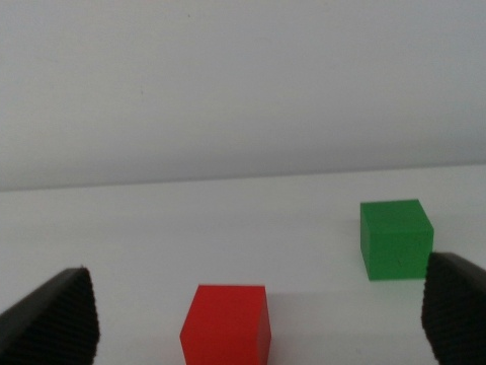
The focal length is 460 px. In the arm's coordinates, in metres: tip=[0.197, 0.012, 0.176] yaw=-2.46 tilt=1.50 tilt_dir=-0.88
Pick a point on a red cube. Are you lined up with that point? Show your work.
Red cube: at (227, 323)
Going straight down, the gripper lands: below the picture
Gap right in the picture ≈ -0.027 m
Gap up in the picture ≈ 0.126 m
Picture right, in the arm's axes = (cos(yaw), sin(yaw)) = (cos(-2.46), sin(-2.46)) = (-0.777, -0.630)
Picture up, in the arm's axes = (-sin(yaw), cos(yaw)) = (0.630, -0.777)
Move = gap right * picture right + gap up * picture up = -0.027 * (-0.777, -0.630) + 0.126 * (0.630, -0.777) = (0.100, -0.081) m
Target = tip + move = (0.197, 0.012) + (0.100, -0.081) = (0.297, -0.069) m
Distance to move = sqrt(0.100^2 + (-0.081)^2) = 0.129 m
Lined up (within 0.02 m)? 0.129 >= 0.02, so no
